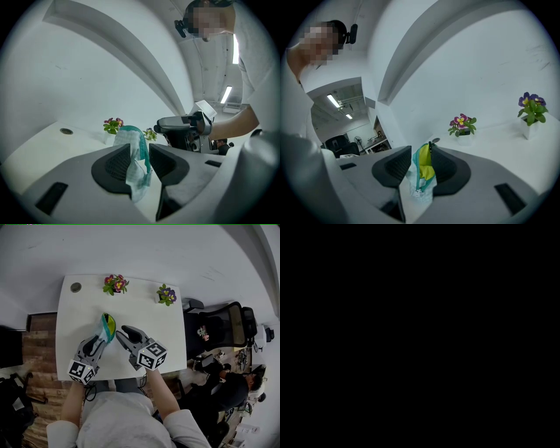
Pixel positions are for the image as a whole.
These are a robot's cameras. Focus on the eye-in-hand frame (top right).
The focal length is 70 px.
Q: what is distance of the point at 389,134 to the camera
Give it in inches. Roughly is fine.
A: 39 in
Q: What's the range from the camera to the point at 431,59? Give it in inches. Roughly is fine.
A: 15 in
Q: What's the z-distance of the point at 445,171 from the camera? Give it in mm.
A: 63 mm
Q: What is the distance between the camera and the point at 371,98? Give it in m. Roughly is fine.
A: 0.96 m
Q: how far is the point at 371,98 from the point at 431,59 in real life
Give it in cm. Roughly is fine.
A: 108 cm
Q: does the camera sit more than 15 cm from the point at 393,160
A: No
